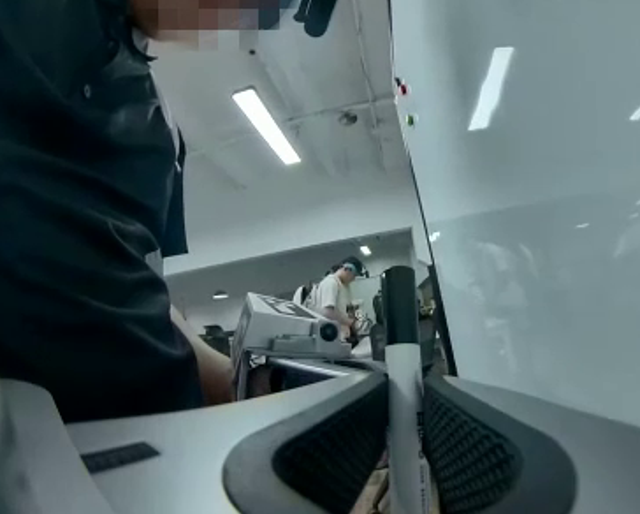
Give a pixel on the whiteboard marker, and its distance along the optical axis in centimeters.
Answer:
(405, 451), 9.7 centimeters

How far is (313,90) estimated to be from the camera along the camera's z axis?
228.9cm

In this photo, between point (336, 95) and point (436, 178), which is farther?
point (336, 95)

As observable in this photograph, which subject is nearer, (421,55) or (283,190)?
(421,55)

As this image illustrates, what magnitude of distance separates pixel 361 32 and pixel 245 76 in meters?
1.06

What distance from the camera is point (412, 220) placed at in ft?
11.72

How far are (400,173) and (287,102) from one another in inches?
76.35

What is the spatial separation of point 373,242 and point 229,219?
2261 millimetres

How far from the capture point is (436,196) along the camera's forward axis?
1.447ft

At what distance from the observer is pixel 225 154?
10.710ft

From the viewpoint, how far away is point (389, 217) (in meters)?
3.66

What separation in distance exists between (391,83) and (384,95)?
15.2 cm

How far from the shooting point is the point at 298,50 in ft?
6.13

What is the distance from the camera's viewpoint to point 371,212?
3721 mm

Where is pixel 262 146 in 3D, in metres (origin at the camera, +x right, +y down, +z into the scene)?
(-0.727, -1.286, 3.170)

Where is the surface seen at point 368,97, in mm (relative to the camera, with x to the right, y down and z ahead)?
(385, -1542, 2330)

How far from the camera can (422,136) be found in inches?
17.85

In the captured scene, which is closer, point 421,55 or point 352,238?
point 421,55
